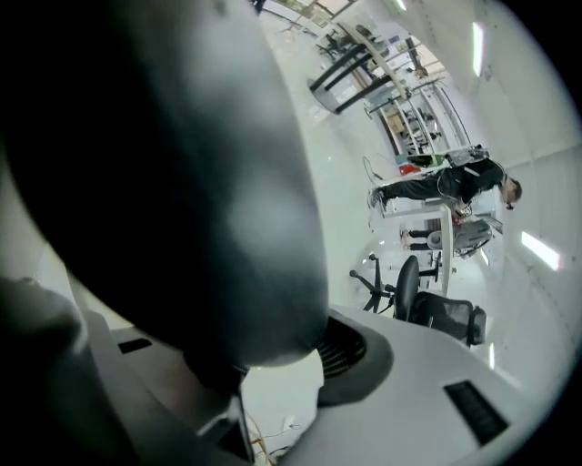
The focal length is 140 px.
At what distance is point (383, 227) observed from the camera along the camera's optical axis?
60.88 inches

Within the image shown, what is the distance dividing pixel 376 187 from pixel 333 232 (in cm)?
113.6

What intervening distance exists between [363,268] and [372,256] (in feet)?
0.57

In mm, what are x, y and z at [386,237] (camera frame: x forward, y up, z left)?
(1596, 2, -1275)

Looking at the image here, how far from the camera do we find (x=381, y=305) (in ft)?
4.50

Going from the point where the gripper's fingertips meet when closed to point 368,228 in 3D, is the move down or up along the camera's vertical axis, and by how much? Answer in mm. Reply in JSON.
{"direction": "up", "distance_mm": 139}

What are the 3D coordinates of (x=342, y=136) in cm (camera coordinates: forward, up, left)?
(123.2, 108.2, -56.3)

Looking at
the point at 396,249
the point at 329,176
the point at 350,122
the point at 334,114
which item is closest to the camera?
the point at 329,176

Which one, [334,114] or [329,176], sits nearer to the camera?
[329,176]

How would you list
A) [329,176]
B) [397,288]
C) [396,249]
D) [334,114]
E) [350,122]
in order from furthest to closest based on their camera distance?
1. [396,249]
2. [350,122]
3. [334,114]
4. [329,176]
5. [397,288]

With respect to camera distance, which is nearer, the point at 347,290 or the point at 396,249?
the point at 347,290

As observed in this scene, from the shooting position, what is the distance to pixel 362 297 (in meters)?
1.16

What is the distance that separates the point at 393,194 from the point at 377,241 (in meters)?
0.55

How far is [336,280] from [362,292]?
439 mm

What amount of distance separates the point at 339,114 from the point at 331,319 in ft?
6.53

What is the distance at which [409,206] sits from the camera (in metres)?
2.43

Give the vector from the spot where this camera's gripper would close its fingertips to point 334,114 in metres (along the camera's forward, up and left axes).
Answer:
(1.115, 1.450, -0.511)

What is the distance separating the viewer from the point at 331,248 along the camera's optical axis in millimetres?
953

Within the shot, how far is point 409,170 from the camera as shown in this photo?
2.52 meters

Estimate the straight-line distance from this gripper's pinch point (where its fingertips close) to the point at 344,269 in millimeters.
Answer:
1030

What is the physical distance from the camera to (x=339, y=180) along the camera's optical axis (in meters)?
1.09

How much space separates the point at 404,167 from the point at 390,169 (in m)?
1.09

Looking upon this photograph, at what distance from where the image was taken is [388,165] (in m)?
2.10

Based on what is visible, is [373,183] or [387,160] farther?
[387,160]

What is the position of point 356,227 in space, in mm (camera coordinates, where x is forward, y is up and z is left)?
(1173, 92, -606)

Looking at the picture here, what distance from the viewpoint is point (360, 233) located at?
120.0 centimetres
